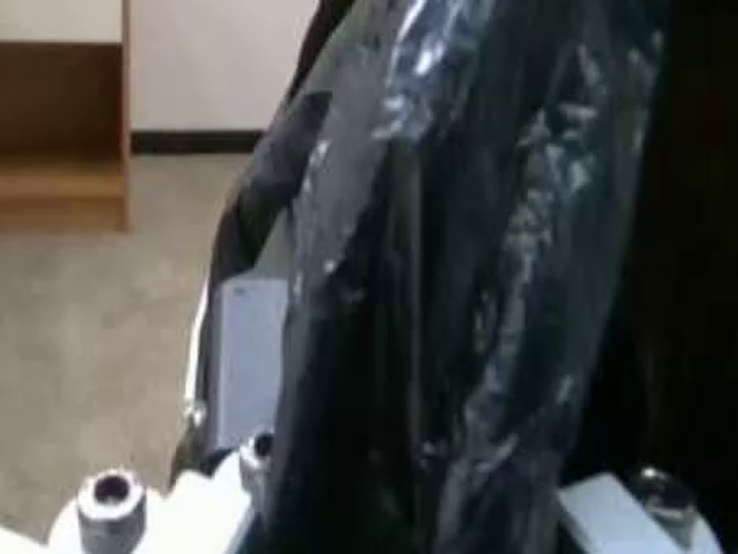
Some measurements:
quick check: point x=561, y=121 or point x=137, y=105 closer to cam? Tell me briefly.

Point x=561, y=121, it seems.

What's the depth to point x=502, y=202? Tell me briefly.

Estimated at 0.083 m.

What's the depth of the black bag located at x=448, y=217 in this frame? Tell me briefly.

The camera is 0.079 m from the black bag located at x=448, y=217.

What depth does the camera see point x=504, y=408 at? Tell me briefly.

Approximately 0.082 m.

